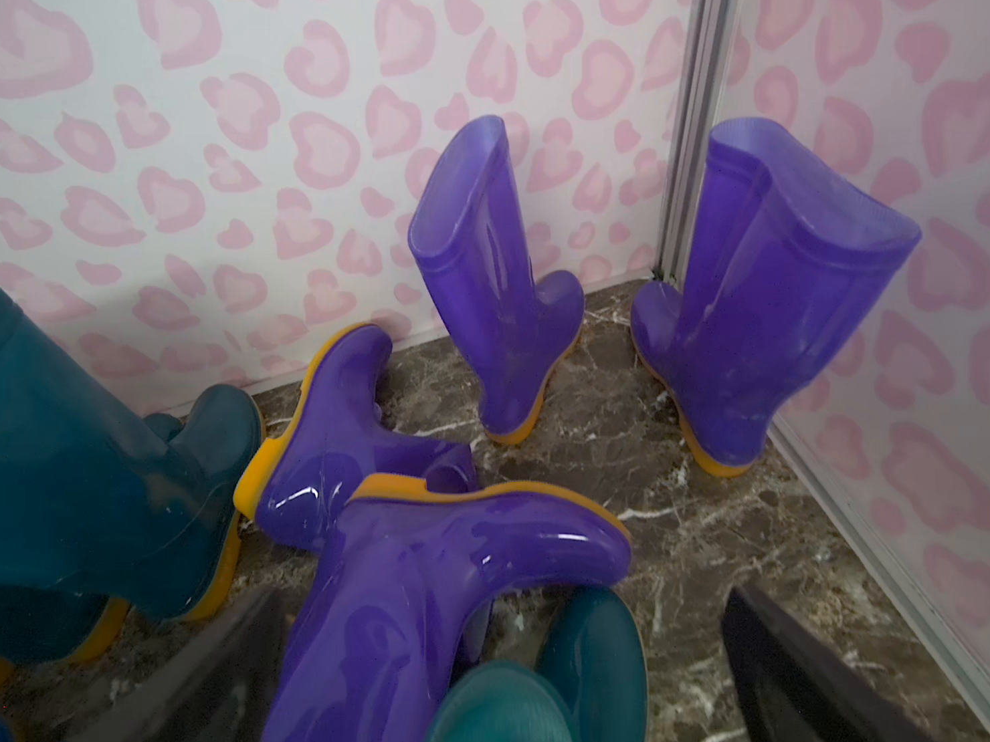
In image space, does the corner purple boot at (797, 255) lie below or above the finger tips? In the frame, the corner purple boot at (797, 255) is above the finger tips.
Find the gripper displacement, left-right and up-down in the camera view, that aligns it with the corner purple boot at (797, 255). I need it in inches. Right: 7 inches / up: 1 inch.
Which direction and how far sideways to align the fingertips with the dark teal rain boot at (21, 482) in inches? Left: 12 inches.
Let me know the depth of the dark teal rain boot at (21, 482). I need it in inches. Approx. 11 inches.
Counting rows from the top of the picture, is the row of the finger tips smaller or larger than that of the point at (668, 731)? The row number is smaller for the finger tips.
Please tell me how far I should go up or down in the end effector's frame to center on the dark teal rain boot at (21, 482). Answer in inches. It's 4 inches down.
